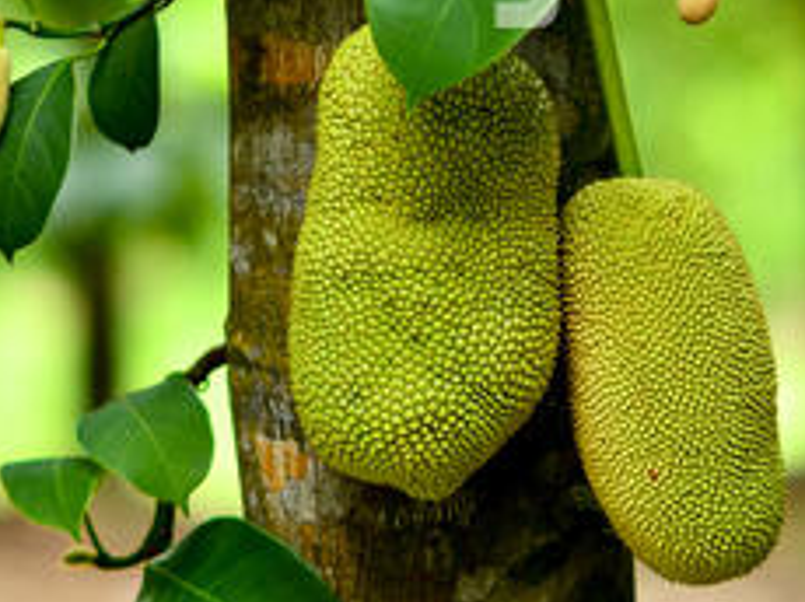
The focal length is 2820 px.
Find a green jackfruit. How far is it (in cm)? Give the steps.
Location: (425, 271)
Opposite edges: (407, 491), (442, 92)
Span in the image = √((442 − 407)² + (491 − 92)²) = 401 px
Actual span ≈ 18.3 cm
Distance from the camera = focal length × actual span / span in the image = 2820 × 18.3 / 401 = 128.7 cm
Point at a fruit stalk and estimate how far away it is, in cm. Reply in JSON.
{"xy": [610, 61], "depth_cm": 137.9}
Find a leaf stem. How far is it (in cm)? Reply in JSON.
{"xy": [120, 19], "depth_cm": 153.2}
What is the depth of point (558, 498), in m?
1.390
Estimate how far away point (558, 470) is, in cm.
138.7
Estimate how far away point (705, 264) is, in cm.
133.8
